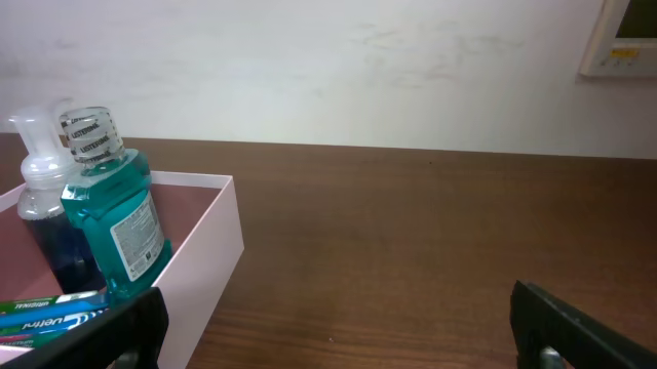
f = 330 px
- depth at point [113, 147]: 24.0 centimeters
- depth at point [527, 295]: 8.3 centimeters
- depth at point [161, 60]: 58.5 centimeters
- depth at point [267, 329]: 28.3 centimeters
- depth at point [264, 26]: 54.3 centimeters
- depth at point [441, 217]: 42.7 centimeters
